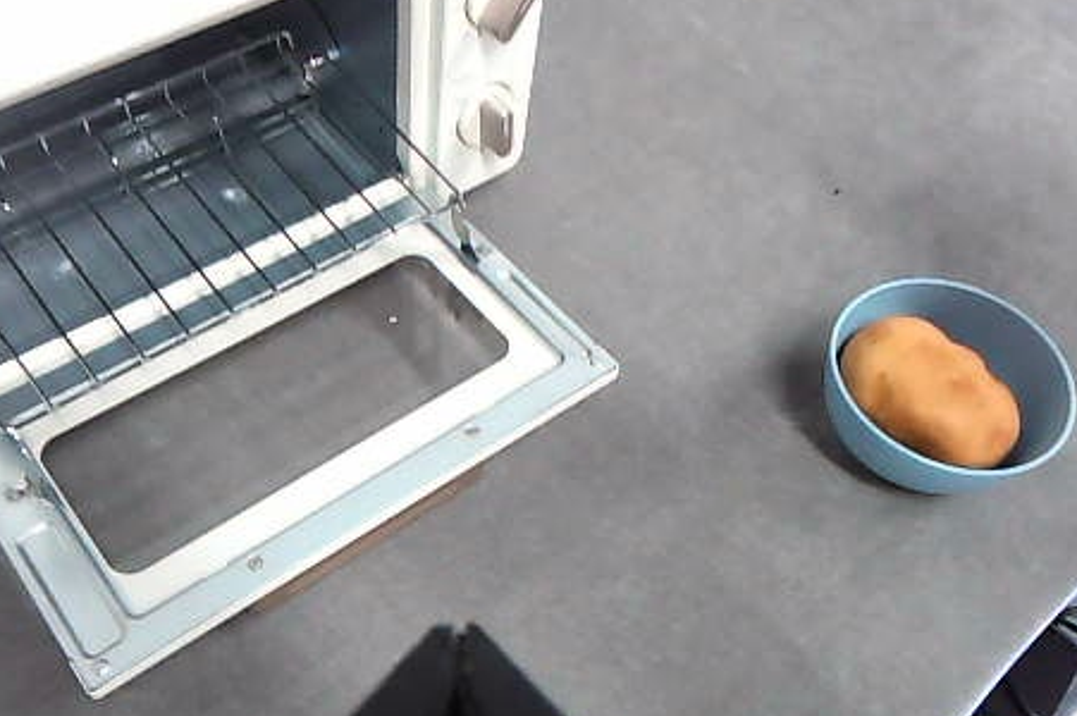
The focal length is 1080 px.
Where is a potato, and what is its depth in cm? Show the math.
Location: (932, 394)
Opposite edges: (851, 340), (1010, 445)
Apparent size = sqrt((1010 - 851)**2 + (445 - 340)**2) = 191 px
True size ~ 9.2 cm
Distance = focal length * true size / apparent size = 1080 * 9.2 / 191 = 52.0 cm
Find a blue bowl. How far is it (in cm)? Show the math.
Location: (980, 321)
Opposite edges: (825, 385), (1073, 385)
Apparent size = 1073 - 825 = 248 px
True size ~ 12.2 cm
Distance = focal length * true size / apparent size = 1080 * 12.2 / 248 = 53.1 cm
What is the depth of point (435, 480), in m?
0.502
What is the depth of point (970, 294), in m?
0.576
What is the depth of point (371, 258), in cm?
59.3
